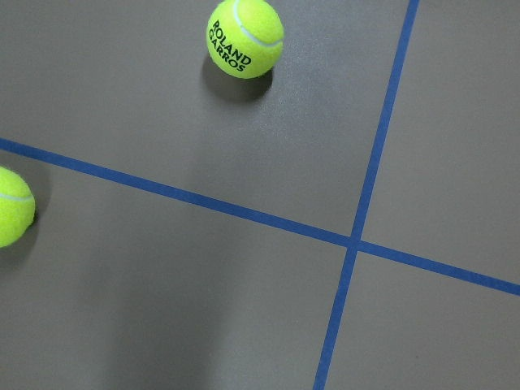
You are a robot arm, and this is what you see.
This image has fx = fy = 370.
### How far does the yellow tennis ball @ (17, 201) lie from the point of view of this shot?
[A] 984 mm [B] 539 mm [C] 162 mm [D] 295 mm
[D]

